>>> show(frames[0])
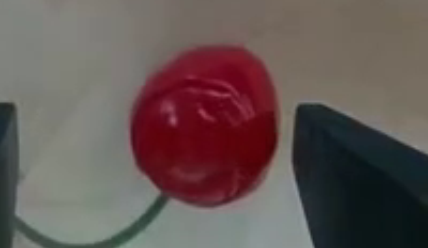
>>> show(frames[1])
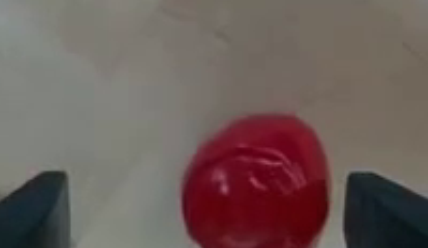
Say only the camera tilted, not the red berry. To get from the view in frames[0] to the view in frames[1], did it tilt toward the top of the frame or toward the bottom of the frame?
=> toward the top of the frame
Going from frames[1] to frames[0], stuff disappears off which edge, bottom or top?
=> top
